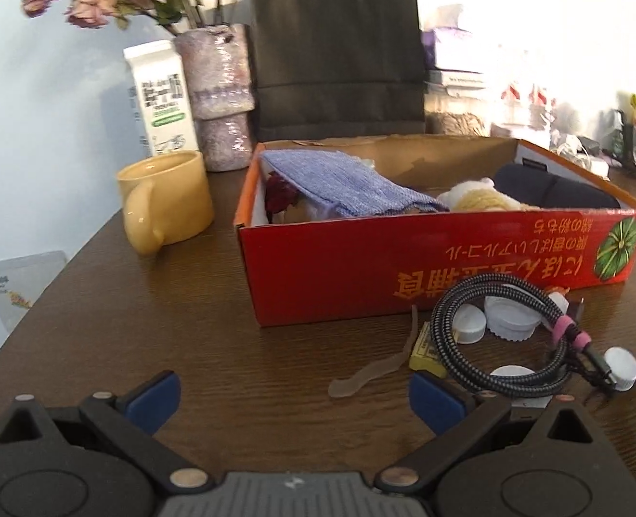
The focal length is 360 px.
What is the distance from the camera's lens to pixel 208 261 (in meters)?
0.31

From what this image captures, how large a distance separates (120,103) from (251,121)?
296 mm

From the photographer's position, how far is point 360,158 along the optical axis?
1.316 feet

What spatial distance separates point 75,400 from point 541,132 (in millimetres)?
726

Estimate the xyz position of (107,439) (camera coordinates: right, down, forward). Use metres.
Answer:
(-0.047, 0.040, 0.063)

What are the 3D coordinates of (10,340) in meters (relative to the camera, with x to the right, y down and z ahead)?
(-0.268, 0.067, 0.222)

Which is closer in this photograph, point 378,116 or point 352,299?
point 352,299

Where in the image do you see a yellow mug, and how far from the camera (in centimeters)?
(165,202), 32.1 centimeters

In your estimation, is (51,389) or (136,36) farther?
(136,36)

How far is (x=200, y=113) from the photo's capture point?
0.50 meters

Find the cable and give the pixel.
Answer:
[490,349]

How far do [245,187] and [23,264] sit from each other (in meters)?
0.90

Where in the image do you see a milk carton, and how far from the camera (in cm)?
(161, 98), 44.5 cm

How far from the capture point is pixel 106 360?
205 millimetres

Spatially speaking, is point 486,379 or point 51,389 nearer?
point 486,379

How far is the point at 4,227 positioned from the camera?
69.2 centimetres

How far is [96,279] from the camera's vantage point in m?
0.30

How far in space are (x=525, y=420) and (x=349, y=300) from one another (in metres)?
0.15

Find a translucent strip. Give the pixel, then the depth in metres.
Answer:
(370, 373), 0.189 metres

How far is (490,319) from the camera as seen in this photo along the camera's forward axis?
0.668ft

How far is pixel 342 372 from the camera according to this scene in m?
0.19
